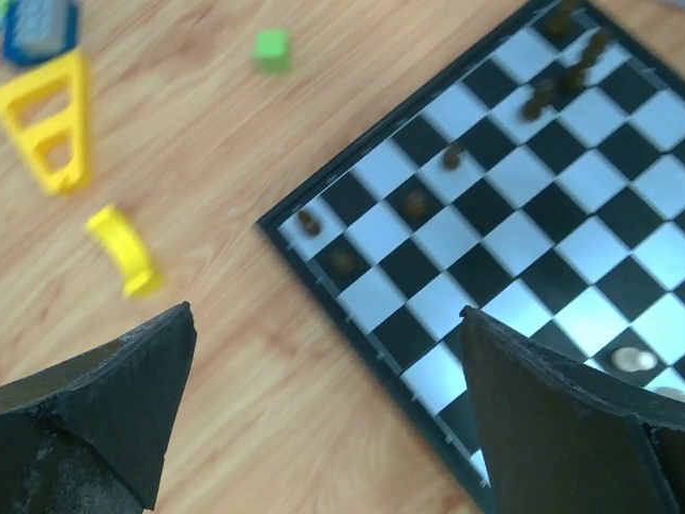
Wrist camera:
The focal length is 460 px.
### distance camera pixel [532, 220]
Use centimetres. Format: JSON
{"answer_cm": 33.9}

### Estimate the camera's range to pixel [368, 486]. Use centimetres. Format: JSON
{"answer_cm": 33.7}

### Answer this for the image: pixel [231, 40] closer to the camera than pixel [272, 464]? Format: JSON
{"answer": false}

